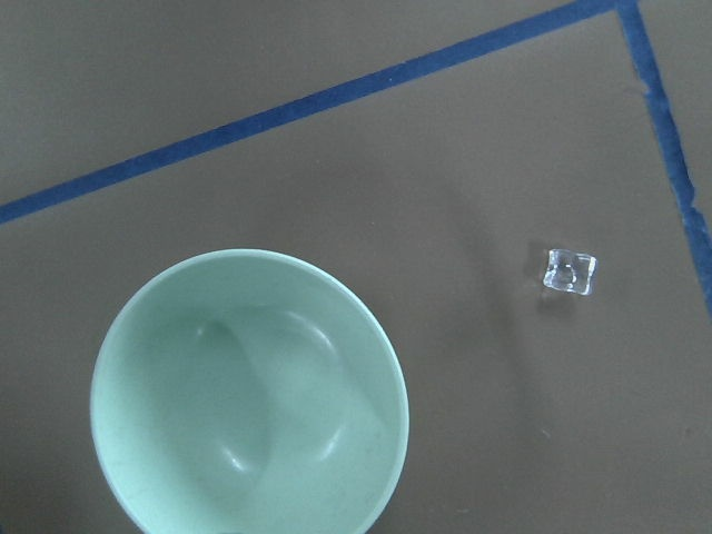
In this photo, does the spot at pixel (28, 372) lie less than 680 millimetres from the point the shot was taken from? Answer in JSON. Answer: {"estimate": true}
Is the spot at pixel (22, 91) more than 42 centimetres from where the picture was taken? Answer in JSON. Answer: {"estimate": false}
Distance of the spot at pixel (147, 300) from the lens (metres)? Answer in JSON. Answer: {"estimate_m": 0.220}
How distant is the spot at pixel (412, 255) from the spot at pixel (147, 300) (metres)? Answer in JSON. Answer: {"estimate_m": 0.124}
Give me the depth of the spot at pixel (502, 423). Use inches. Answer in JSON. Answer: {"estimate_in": 9.9}
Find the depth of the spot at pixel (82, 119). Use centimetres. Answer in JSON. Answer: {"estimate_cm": 28.1}
